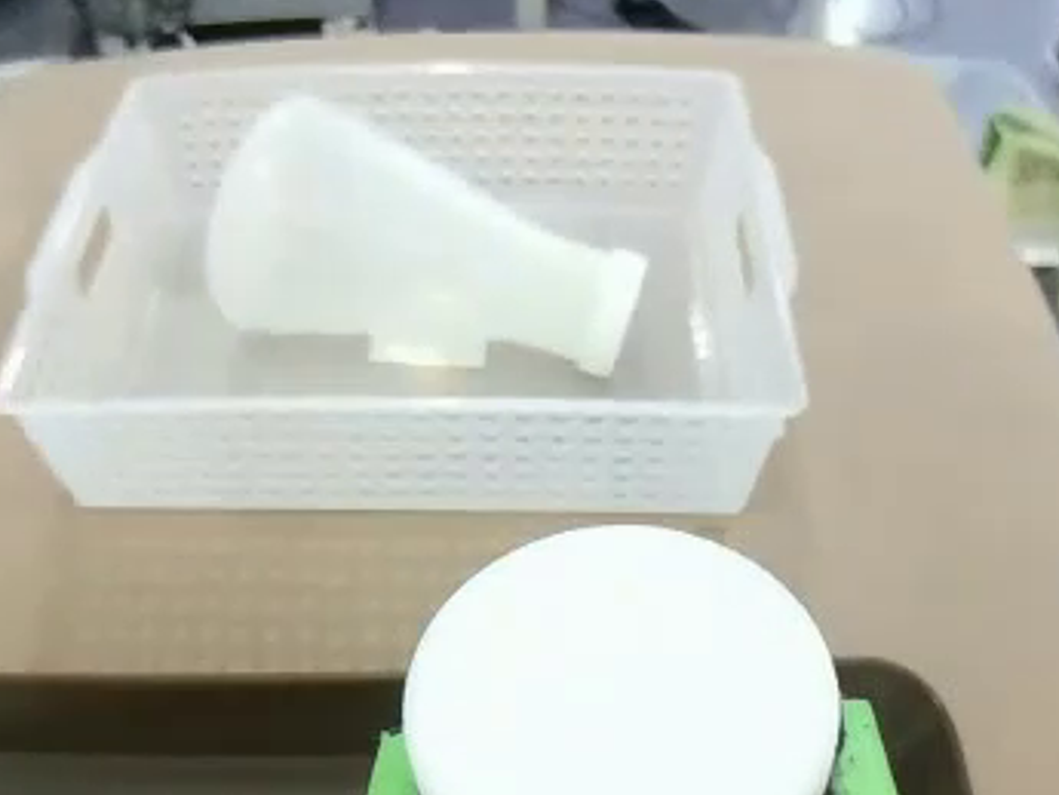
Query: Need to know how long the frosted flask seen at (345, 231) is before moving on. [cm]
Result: It's 16.9 cm long.
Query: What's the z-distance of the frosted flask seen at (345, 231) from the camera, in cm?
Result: Its depth is about 40.9 cm.
